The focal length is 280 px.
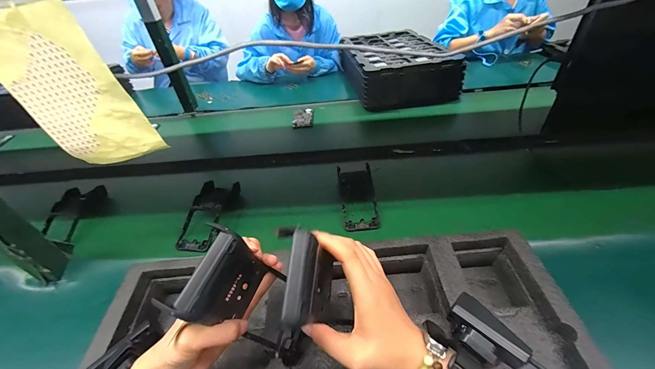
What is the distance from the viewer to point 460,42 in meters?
1.18

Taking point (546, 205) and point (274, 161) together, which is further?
point (274, 161)

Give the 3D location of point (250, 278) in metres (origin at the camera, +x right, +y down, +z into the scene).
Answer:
(-0.080, 0.098, 0.293)

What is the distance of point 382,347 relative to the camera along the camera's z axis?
249 millimetres

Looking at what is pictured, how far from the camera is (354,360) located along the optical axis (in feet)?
0.81

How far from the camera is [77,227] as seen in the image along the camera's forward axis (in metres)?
0.62

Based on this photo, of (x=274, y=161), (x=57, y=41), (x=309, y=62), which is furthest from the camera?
(x=309, y=62)

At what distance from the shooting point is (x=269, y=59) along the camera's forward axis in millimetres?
1116

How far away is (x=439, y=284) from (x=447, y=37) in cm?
116.8

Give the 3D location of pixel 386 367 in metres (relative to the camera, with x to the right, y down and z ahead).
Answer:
(0.053, 0.163, 0.251)

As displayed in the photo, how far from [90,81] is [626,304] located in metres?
0.82

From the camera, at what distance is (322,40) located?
4.131ft

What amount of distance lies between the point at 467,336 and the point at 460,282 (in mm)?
125

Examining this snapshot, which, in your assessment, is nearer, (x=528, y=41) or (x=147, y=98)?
(x=528, y=41)

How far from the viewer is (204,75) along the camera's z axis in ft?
4.93

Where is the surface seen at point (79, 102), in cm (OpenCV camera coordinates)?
(-29.7, -9.8, 33.7)

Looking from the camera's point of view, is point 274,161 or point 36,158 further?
point 36,158

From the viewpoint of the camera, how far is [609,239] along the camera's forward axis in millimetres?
464

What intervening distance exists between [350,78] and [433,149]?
689 mm

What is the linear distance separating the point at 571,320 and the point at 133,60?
169.4 cm

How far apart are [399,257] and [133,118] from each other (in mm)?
411

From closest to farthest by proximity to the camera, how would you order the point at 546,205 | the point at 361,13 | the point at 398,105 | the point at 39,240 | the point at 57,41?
the point at 57,41 < the point at 39,240 < the point at 546,205 < the point at 398,105 < the point at 361,13

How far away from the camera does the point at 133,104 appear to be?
343mm
